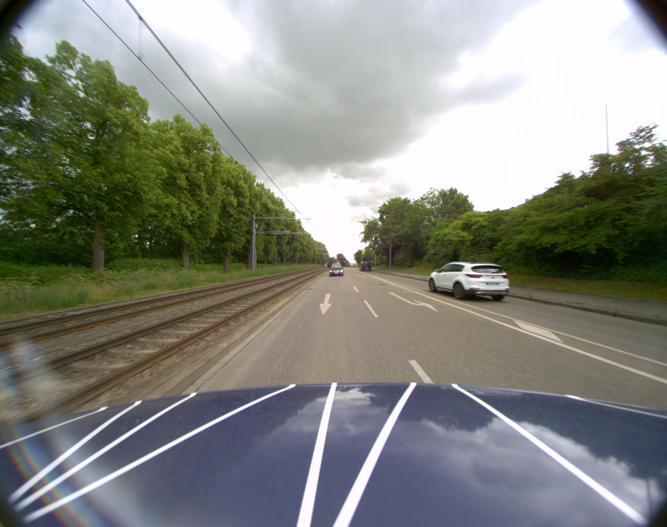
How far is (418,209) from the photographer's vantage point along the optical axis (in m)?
37.8

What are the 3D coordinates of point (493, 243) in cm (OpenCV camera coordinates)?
(1288, -187, 1900)

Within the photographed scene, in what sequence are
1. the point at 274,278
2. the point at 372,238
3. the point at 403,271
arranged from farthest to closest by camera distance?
the point at 372,238 → the point at 403,271 → the point at 274,278

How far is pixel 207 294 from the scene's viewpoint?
1429 centimetres

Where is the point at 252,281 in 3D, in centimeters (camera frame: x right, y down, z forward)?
(-794, 146, 2244)

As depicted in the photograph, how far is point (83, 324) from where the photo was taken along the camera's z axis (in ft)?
24.4

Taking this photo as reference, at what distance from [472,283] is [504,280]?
113cm

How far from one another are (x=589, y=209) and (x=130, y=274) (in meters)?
24.8

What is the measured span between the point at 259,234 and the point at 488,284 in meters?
32.0

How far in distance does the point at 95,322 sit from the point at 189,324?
10.9ft

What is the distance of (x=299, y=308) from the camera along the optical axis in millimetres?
9099

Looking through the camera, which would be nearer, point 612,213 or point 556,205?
point 612,213

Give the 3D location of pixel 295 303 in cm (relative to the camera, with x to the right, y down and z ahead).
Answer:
(-170, 162, 1015)

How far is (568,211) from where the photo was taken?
39.0 ft

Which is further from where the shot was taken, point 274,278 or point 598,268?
point 274,278

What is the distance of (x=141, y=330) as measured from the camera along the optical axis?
21.6 ft

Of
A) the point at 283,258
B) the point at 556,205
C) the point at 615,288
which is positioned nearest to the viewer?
the point at 615,288

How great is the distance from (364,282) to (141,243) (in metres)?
16.7

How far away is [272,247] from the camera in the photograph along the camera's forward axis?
143 feet

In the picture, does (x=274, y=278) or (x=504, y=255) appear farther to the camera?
(x=274, y=278)

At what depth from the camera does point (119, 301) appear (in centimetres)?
1003

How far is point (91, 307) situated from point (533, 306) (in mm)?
16821

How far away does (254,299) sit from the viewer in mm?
12264
